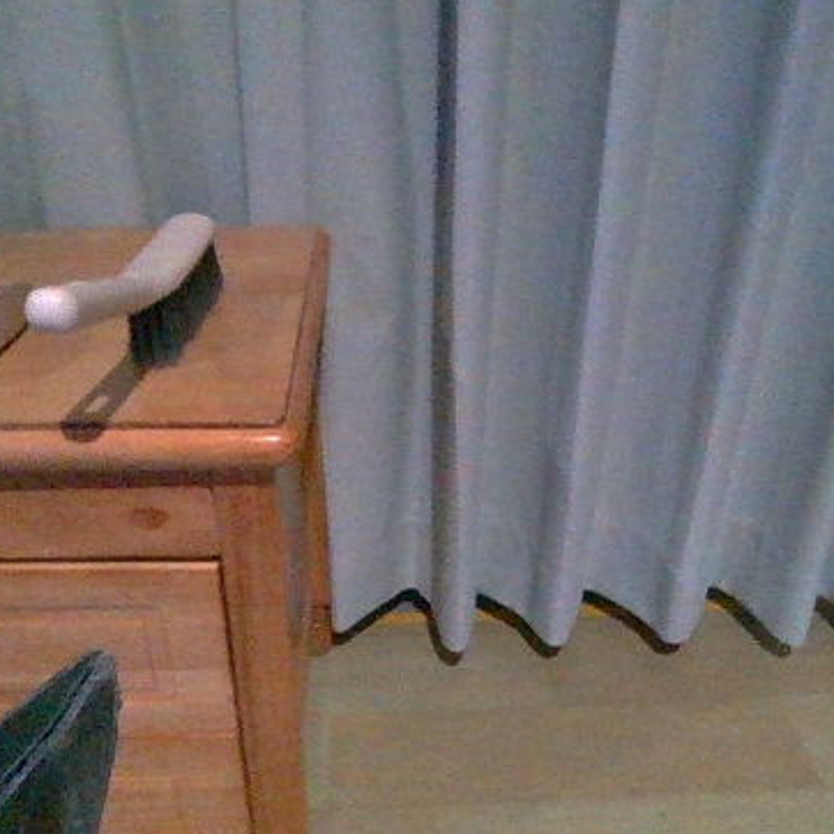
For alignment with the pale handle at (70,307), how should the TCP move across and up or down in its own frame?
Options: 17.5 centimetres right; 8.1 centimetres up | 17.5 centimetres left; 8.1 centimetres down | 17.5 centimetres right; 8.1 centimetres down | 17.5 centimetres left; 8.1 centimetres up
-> 17.5 centimetres left; 8.1 centimetres down
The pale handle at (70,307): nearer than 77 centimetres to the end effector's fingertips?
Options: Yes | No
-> Yes
